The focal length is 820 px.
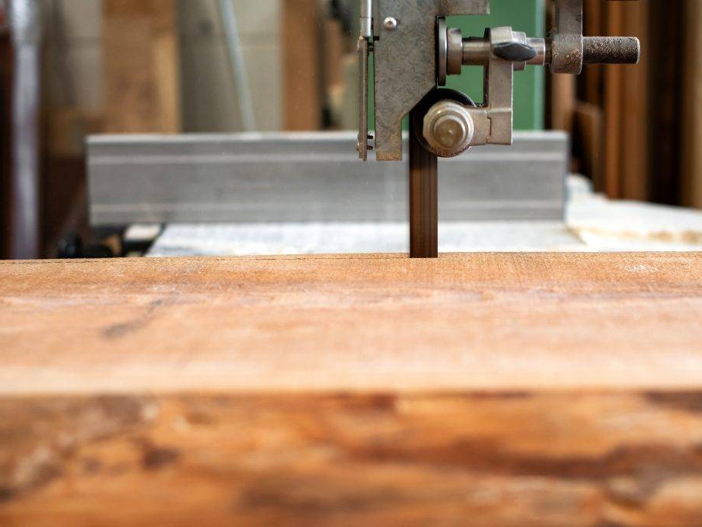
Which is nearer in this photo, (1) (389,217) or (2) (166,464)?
(2) (166,464)

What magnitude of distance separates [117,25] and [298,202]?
95.0 inches

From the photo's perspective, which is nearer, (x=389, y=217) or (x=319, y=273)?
(x=319, y=273)

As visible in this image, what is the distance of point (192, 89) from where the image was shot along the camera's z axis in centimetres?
415

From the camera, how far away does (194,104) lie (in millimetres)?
4204

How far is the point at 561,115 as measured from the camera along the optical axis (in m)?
4.35

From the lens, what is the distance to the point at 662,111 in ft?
11.1

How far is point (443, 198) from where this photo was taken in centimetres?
156

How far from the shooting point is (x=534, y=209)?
60.6 inches

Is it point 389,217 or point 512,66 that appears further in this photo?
point 389,217

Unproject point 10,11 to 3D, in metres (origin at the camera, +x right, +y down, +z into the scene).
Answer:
(-1.36, -1.00, 3.29)

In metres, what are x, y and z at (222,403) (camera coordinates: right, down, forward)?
(-0.08, 0.09, 0.51)

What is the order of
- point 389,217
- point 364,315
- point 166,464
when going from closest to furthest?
point 166,464, point 364,315, point 389,217

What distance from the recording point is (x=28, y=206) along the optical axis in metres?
3.36

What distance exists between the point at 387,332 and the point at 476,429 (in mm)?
144

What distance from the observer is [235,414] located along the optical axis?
0.51 m

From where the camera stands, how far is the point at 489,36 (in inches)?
34.9

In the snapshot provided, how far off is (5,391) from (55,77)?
3.85 metres

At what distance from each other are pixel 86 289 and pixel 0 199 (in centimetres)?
292

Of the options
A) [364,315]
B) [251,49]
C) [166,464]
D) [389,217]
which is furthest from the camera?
[251,49]

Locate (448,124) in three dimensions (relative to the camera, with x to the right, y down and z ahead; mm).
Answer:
(103, -147, 867)

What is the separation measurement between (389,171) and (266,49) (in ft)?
9.07

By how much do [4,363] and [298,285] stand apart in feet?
0.97
